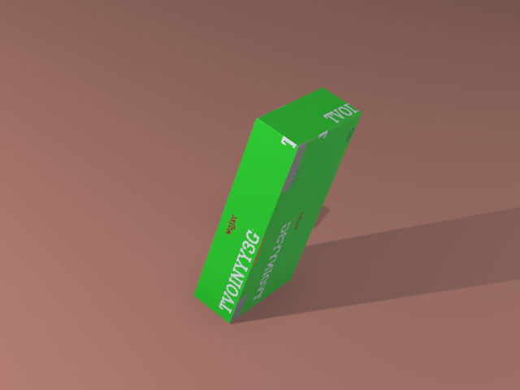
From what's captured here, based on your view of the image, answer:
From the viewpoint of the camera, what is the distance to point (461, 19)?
144.0 centimetres

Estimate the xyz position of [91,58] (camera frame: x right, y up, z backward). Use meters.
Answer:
(-0.181, 0.147, -1.047)

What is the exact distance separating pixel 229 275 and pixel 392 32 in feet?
2.172

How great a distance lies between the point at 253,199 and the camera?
2.385 feet

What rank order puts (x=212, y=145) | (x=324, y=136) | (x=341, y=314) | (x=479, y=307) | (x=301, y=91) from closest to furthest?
(x=324, y=136) → (x=341, y=314) → (x=479, y=307) → (x=212, y=145) → (x=301, y=91)

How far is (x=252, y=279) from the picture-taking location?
30.34 inches

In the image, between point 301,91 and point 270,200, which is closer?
point 270,200

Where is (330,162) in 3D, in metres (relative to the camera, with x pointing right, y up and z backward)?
(0.055, 0.025, -0.759)

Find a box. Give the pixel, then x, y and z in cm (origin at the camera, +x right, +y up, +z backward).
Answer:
(275,201), at (1.2, -0.4, -71.4)

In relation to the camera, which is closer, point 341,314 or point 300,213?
point 300,213

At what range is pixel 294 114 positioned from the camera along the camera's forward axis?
71.9 centimetres

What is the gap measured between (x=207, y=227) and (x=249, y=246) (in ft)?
0.457

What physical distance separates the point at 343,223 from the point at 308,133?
256mm

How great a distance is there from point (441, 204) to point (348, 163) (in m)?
0.106

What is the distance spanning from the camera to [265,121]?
0.698 meters

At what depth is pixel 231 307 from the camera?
0.780 meters

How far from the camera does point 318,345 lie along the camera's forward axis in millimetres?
799

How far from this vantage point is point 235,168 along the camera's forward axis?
96.4cm
